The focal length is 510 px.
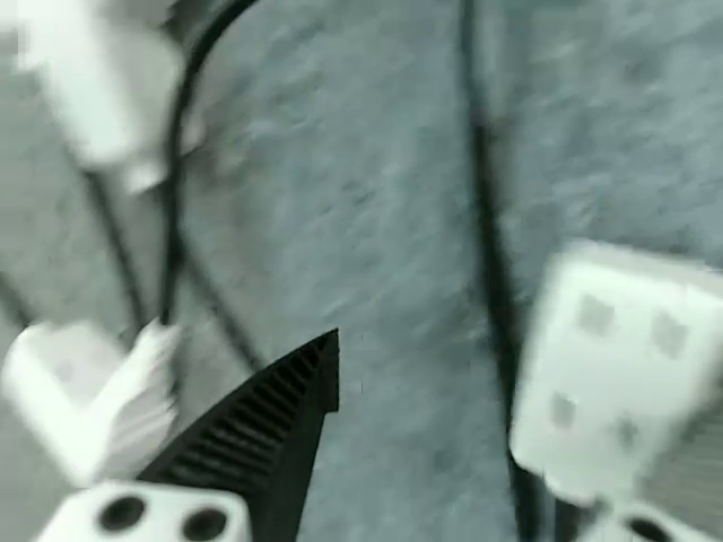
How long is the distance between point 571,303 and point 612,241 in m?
0.022

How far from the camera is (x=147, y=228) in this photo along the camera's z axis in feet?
0.520

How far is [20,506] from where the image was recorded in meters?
0.238

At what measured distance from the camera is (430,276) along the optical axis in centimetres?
12.3

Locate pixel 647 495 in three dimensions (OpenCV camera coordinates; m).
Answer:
(0.044, 0.034, 0.078)

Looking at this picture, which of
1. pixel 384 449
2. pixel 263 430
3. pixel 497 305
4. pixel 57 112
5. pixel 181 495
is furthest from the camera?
pixel 57 112

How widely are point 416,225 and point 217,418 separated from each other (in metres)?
0.061

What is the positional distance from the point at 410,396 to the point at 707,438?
66mm

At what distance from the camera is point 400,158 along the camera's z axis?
0.390 feet

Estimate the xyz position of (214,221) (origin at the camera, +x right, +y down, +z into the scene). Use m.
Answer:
(-0.042, -0.014, 0.146)

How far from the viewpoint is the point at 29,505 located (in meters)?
0.234

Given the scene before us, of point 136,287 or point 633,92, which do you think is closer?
point 633,92

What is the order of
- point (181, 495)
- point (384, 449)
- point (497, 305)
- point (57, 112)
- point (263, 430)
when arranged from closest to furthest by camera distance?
point (181, 495) < point (263, 430) < point (497, 305) < point (384, 449) < point (57, 112)

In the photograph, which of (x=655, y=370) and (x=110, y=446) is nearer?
(x=655, y=370)

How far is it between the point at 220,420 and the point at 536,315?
71mm

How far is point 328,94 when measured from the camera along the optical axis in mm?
122

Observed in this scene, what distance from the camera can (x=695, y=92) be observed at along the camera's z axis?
93mm

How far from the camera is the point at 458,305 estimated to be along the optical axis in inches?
4.82

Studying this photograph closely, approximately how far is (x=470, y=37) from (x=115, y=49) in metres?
0.079

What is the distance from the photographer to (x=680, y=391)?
0.290ft

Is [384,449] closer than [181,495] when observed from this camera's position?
No

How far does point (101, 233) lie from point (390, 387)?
0.352 ft

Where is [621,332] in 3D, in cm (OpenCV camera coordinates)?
(4.6, 1.1, 9.0)
